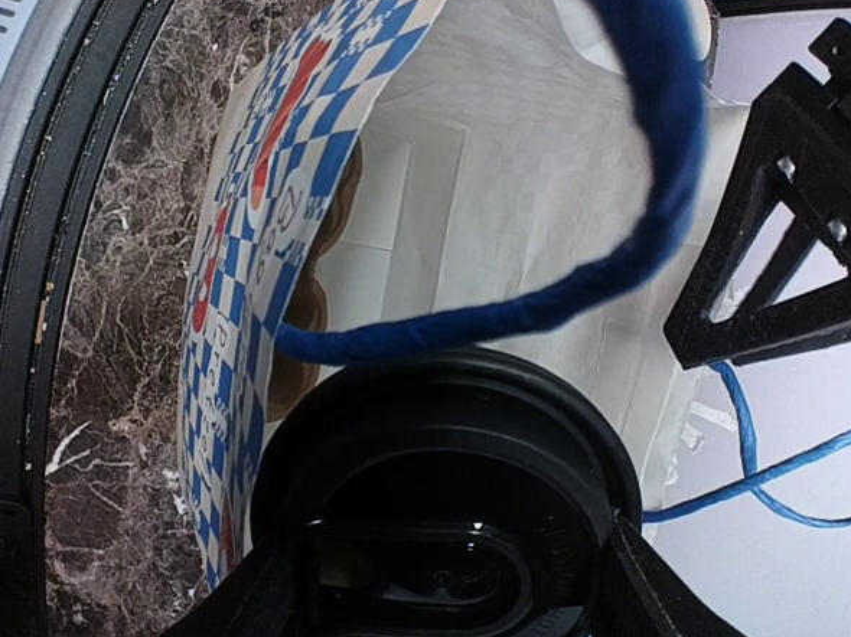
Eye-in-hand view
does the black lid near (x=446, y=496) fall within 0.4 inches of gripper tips no
